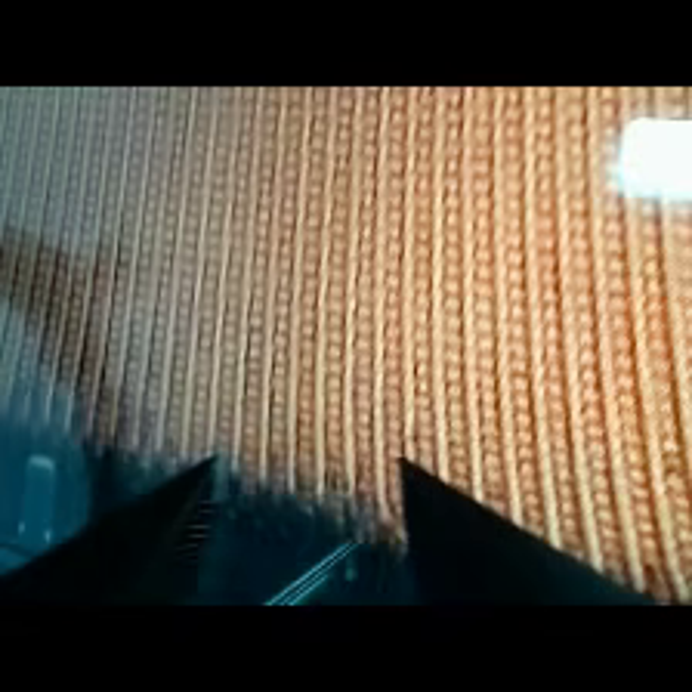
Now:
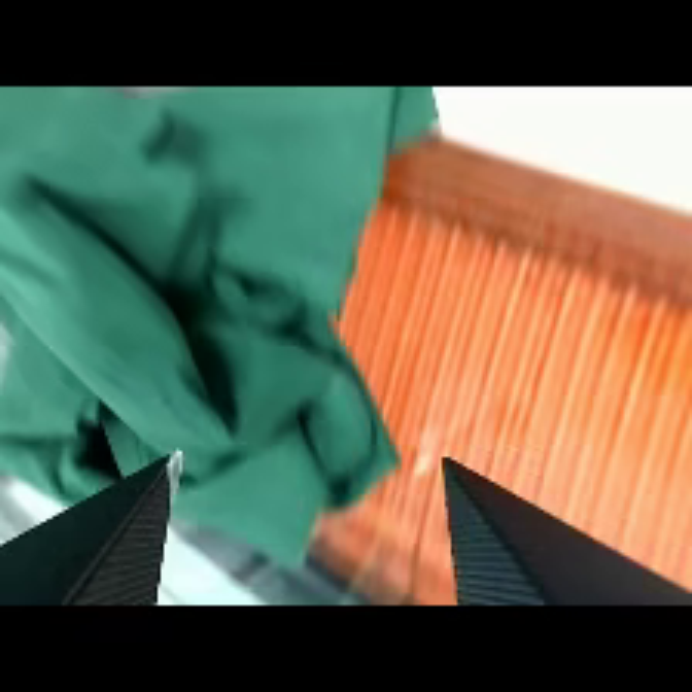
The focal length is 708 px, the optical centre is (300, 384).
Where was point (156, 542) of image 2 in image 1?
on the gripper
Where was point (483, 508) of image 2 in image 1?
on the gripper
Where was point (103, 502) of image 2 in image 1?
on the gripper
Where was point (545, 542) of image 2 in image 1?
on the gripper
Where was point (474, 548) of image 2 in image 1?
on the gripper
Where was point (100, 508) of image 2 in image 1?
on the gripper
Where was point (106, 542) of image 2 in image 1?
on the gripper
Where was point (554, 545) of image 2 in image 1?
on the gripper
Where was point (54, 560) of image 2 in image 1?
on the gripper
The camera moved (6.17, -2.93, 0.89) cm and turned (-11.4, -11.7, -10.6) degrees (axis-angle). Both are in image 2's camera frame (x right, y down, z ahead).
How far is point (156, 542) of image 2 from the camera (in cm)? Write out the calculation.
Same point in image 1: it moves with the camera, so can't triangulate
Depth ≈ 18.0 cm
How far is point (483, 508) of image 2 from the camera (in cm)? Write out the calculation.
Same point in image 1: it moves with the camera, so can't triangulate
Depth ≈ 16.4 cm
